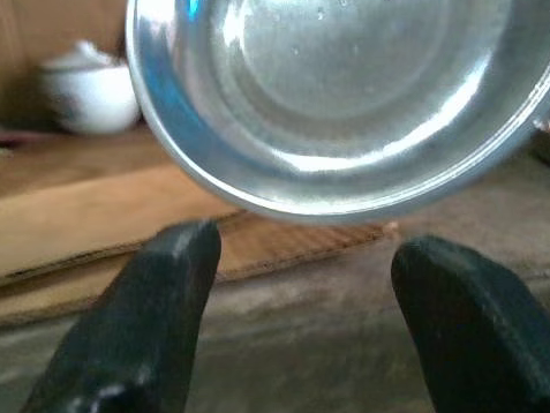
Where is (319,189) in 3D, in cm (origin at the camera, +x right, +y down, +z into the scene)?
(1.8, -0.7, 19.1)

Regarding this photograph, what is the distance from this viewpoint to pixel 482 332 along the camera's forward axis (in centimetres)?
6.9

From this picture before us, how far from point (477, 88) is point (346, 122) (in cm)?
5.3

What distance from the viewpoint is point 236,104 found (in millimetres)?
210

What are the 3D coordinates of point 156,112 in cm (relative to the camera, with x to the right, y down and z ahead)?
(-4.9, -3.9, 19.4)

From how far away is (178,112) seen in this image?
0.660 ft

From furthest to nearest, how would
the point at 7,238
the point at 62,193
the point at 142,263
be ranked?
the point at 62,193
the point at 7,238
the point at 142,263

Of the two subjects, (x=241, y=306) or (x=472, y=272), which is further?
(x=241, y=306)

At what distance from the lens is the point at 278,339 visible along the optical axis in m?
0.197

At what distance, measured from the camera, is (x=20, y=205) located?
323 millimetres

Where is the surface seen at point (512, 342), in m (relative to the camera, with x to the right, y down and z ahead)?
(0.032, 0.018, 0.063)

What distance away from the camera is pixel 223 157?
0.201 m

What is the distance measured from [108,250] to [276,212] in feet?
0.335

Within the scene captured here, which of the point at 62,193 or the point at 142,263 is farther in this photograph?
the point at 62,193

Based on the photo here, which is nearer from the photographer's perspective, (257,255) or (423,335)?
(423,335)

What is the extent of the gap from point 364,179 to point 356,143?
0.72 inches

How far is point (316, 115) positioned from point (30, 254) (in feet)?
0.552

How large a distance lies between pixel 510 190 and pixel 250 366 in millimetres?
239

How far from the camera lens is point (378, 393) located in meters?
0.219

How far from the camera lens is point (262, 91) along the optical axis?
0.208 m

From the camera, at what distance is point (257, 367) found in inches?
7.75

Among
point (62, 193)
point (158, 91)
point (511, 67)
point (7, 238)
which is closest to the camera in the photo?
point (511, 67)

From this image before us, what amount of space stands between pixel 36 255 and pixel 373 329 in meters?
0.177
